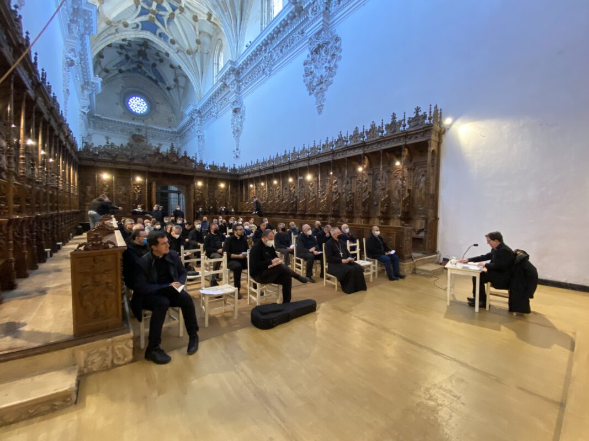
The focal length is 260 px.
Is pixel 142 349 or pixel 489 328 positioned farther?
pixel 489 328

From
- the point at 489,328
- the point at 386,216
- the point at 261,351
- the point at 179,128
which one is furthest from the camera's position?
the point at 179,128

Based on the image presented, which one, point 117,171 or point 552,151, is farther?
point 117,171

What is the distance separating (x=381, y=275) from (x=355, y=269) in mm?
1636

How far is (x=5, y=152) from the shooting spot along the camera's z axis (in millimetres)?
3451

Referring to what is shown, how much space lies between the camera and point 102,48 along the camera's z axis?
21.2 meters

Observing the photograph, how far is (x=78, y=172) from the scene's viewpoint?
39.0 feet

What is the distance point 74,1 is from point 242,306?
15.8 meters

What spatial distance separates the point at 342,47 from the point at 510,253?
10518 mm

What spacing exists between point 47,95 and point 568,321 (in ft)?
31.7

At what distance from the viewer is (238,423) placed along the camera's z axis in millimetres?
1854

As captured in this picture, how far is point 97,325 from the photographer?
2402 mm

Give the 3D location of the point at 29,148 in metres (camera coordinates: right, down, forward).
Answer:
(-4.45, -1.21, 4.40)

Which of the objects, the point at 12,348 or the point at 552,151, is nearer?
the point at 12,348

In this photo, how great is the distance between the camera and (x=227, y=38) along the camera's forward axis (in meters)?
17.9

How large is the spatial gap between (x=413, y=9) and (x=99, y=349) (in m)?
11.3

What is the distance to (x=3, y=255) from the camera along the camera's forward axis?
10.5ft

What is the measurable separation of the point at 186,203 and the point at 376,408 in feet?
47.8

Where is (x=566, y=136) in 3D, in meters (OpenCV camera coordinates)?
(5.57, -1.73, 5.38)

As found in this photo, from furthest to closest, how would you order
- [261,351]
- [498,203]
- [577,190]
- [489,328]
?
[498,203] > [577,190] > [489,328] > [261,351]

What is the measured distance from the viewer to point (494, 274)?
3904mm

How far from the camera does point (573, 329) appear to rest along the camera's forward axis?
3.41 m

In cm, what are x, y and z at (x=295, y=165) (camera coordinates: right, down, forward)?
(3, -258, 1218)
